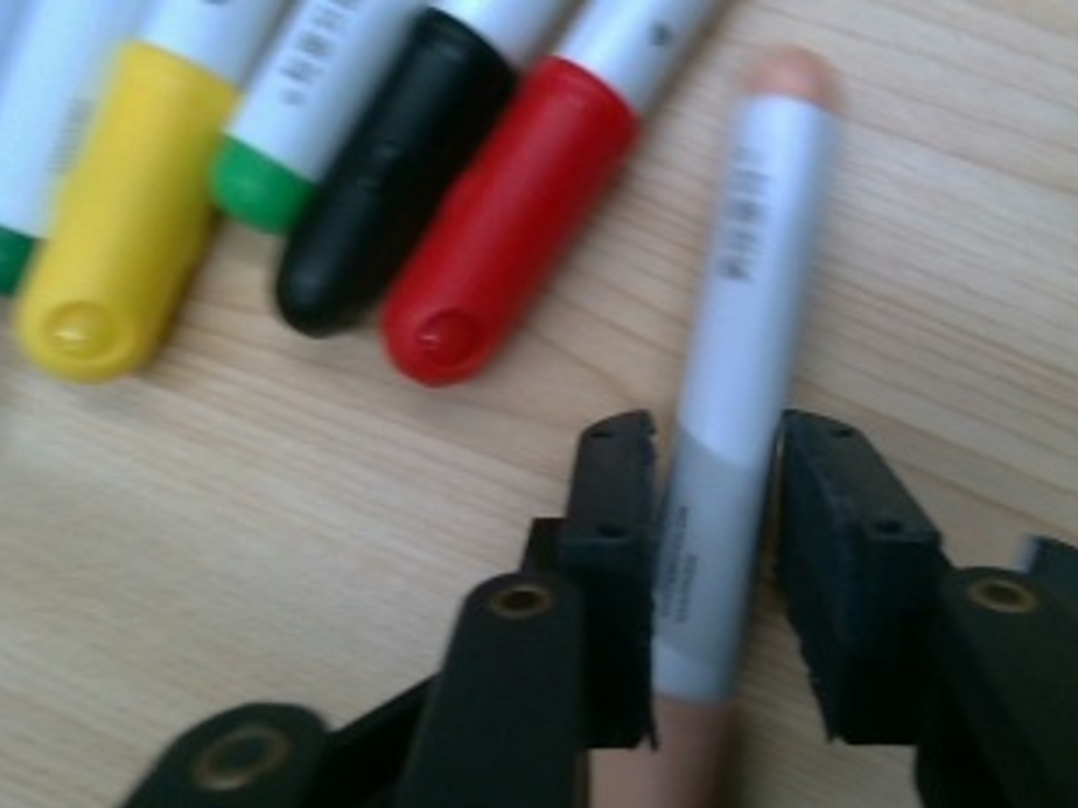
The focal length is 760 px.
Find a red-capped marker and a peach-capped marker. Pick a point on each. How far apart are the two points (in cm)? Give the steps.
Red-capped marker: at (551, 159), depth ~ 10.3 cm
Peach-capped marker: at (659, 785), depth ~ 10.5 cm
Offset in the image plane ~ 8.7 cm
Depth offset = 10.5 - 10.3 = 0.2 cm
Straight-line distance = sqrt(offset in the image plane**2 + depth offset**2) = sqrt(8.7**2 + 0.2**2) = 8.7 cm
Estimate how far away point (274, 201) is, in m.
0.105
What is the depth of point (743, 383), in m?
0.105
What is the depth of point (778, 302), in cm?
10.5
